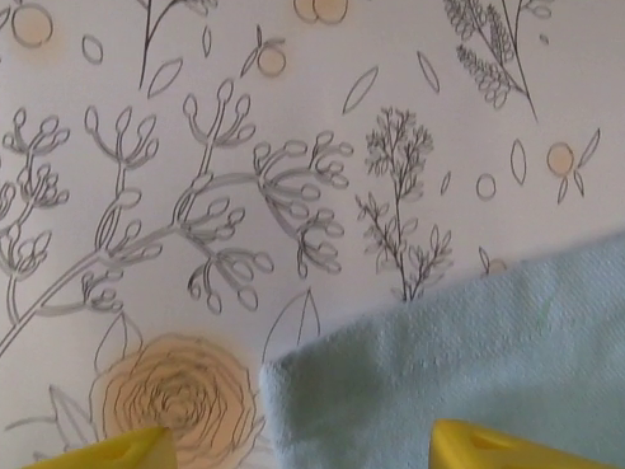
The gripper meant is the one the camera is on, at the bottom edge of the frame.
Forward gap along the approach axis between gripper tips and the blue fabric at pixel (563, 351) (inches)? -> 2 inches
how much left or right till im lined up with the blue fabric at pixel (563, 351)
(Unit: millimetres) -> right: 75 millimetres
